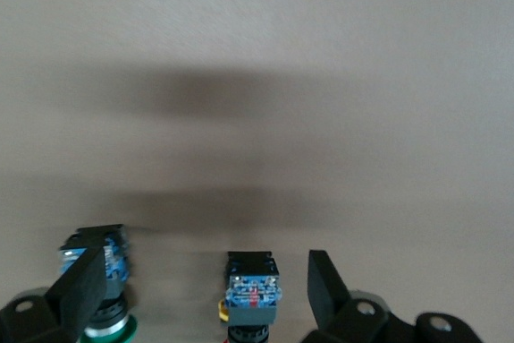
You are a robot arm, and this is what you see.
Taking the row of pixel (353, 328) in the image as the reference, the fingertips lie above it.
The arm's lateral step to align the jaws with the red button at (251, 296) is 0.9in to the right.
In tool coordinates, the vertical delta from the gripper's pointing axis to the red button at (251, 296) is 2.2in down.
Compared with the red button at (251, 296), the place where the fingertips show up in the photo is higher.
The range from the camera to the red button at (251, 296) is 8.9in.
